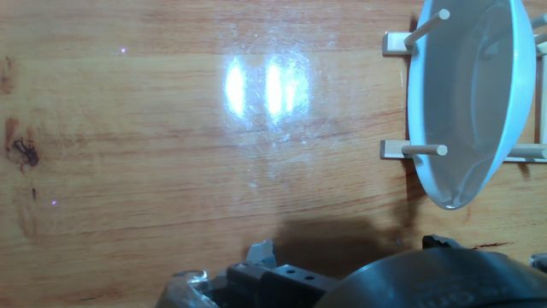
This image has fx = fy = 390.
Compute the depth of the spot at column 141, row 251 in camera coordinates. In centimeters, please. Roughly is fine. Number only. 43
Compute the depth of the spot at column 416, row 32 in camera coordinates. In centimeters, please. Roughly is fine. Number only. 36
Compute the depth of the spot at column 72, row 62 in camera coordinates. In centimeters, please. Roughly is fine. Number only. 42
